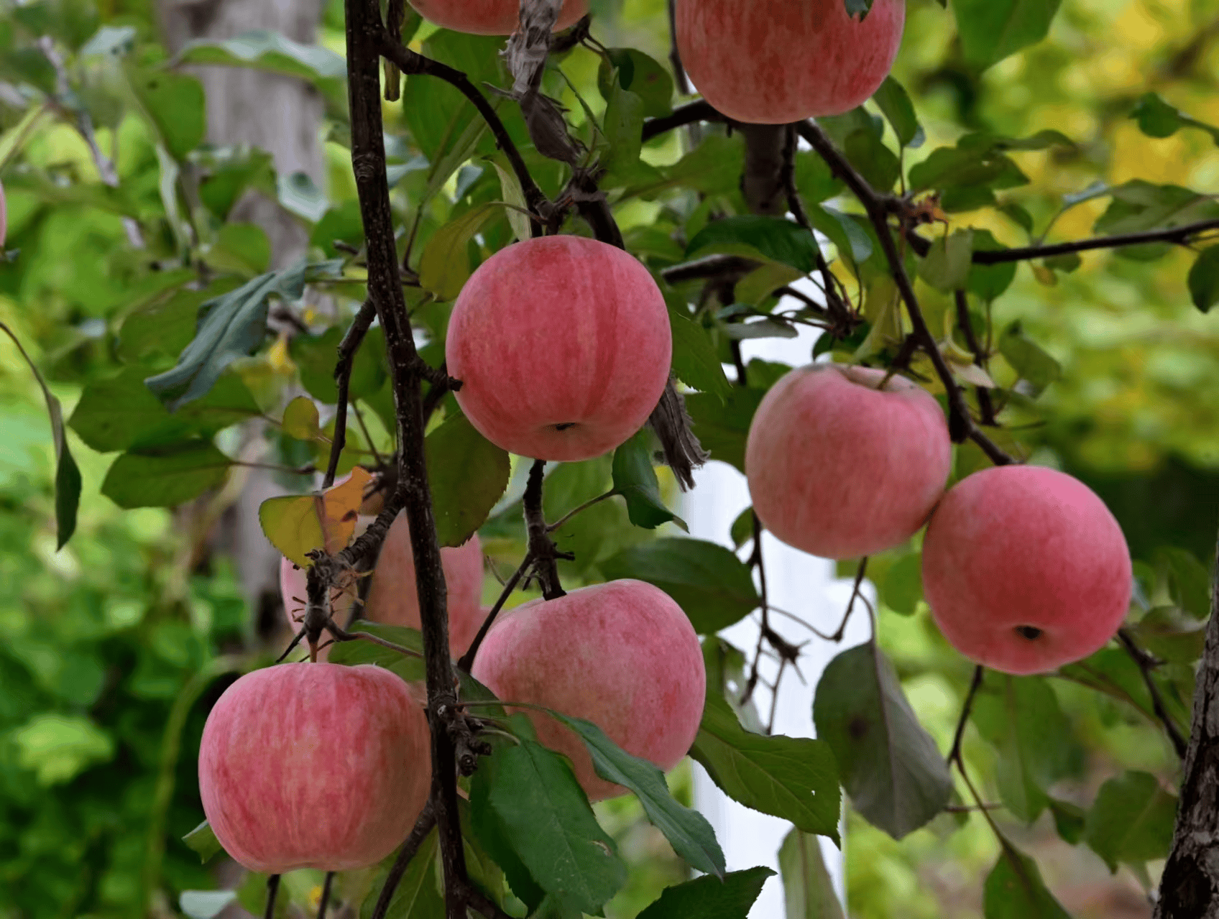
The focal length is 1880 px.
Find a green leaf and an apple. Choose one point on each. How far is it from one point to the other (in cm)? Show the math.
Green leaf: at (231, 332), depth ≈ 69.4 cm
Apple: at (602, 673), depth ≈ 64.3 cm
Offset across the image ≈ 18.2 cm
Depth offset = 69.4 - 64.3 = 5.1 cm
Straight-line distance = √(offset across the image² + depth offset²) = √(18.2² + 5.1²) = 18.9 cm
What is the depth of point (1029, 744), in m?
0.935
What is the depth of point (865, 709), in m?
0.820
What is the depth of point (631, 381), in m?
0.593
